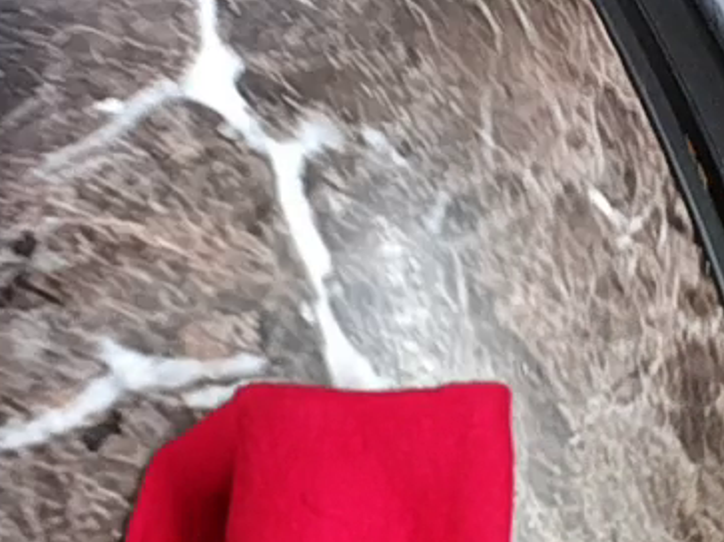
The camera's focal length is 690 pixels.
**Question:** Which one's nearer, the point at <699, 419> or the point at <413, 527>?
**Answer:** The point at <413, 527>

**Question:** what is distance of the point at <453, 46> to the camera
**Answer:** About 16.5 cm

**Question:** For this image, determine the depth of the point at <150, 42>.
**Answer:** About 14.7 cm

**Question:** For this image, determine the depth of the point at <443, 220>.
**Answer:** About 14.4 cm

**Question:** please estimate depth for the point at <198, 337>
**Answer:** About 12.2 cm

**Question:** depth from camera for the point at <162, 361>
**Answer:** About 11.9 cm

